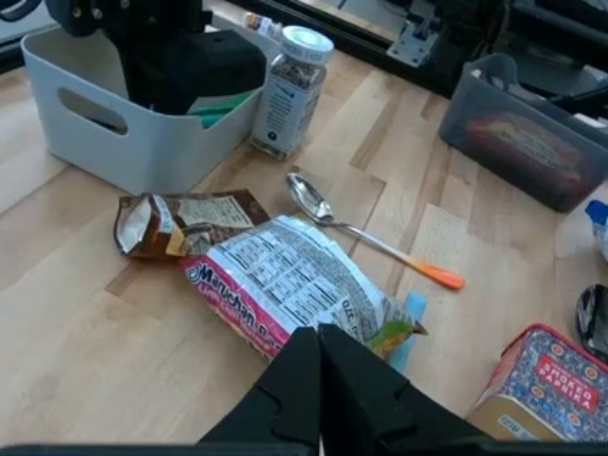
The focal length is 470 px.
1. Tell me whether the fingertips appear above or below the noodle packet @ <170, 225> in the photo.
Below.
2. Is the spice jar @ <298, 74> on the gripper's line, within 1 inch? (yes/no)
No.
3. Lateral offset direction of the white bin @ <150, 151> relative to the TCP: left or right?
Left.
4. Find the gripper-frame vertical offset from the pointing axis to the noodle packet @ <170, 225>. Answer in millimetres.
Down 24 millimetres.
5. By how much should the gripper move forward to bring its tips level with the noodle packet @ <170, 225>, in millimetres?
194 millimetres.
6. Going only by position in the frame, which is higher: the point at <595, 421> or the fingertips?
The fingertips.
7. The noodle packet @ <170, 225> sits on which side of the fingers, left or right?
Left.
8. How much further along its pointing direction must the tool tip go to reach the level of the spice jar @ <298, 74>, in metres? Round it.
0.32 metres.
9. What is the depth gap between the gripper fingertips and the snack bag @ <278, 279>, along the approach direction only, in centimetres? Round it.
15 centimetres.
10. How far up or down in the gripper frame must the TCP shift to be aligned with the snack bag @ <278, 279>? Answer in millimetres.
Down 46 millimetres.
